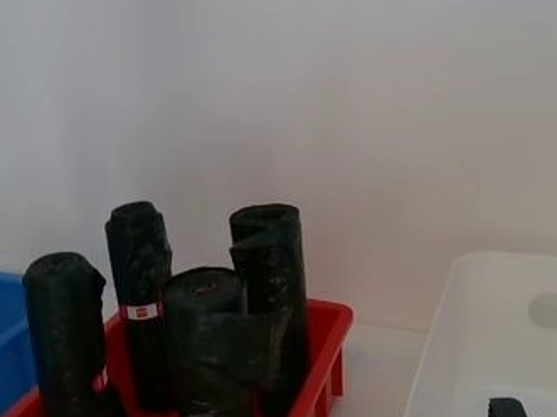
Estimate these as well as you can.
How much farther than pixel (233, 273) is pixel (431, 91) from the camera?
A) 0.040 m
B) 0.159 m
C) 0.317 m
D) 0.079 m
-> B)
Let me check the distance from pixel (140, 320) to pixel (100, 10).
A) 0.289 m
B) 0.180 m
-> A)
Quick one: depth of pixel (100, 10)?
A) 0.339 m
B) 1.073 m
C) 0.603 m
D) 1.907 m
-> C)
